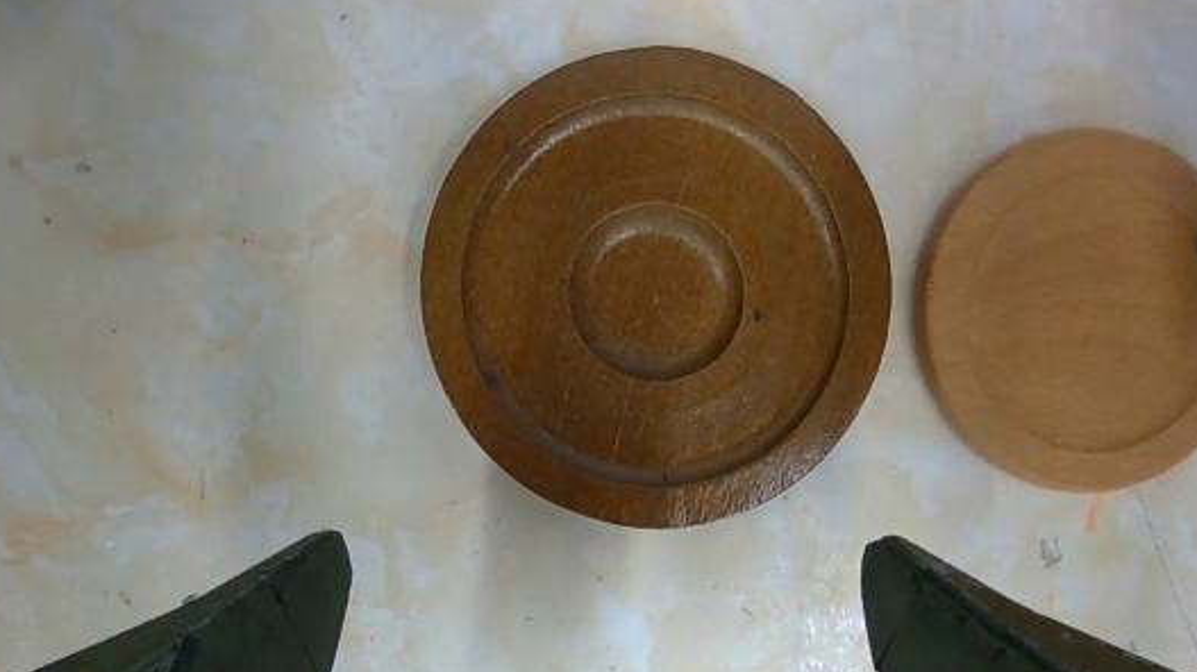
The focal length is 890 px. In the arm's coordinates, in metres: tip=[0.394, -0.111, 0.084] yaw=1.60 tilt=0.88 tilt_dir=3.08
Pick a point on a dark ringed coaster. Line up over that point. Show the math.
Dark ringed coaster: at (657, 287)
Going straight down, the gripper lands at: (580, 527)
Error right in the image ≈ 0.018 m
Error up in the image ≈ 0.058 m
Image right, in the arm's axes = (cos(yaw), sin(yaw)) = (cos(1.60), sin(1.60)) = (-0.029, 1.000)
Image up, in the arm's axes = (-sin(yaw), cos(yaw)) = (-1.000, -0.029)
Move = error right · image right + error up · image up = 0.018 · (-0.029, 1.000) + 0.058 · (-1.000, -0.029) = (-0.059, 0.016) m
New position = tip + move = (0.394, -0.111) + (-0.059, 0.016) = (0.335, -0.095) m
Distance to move = √((-0.059)² + 0.016²) = 0.061 m
Lined up before the move (within 0.02 m)? 0.061 ≥ 0.02, so no
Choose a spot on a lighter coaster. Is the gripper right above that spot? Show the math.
Lighter coaster: at (1089, 309)
Going straight down, the gripper lands at: (580, 527)
Error right in the image ≈ 0.126 m
Error up in the image ≈ 0.053 m
Image right, in the arm's axes = (cos(yaw), sin(yaw)) = (cos(1.60), sin(1.60)) = (-0.029, 1.000)
Image up, in the arm's axes = (-sin(yaw), cos(yaw)) = (-1.000, -0.029)
Move = error right · image right + error up · image up = 0.126 · (-0.029, 1.000) + 0.053 · (-1.000, -0.029) = (-0.057, 0.124) m
New position = tip + move = (0.394, -0.111) + (-0.057, 0.124) = (0.337, 0.013) m
Distance to move = √((-0.057)² + 0.124²) = 0.136 m
Lined up (within 0.02 m)? 0.136 ≥ 0.02, so no
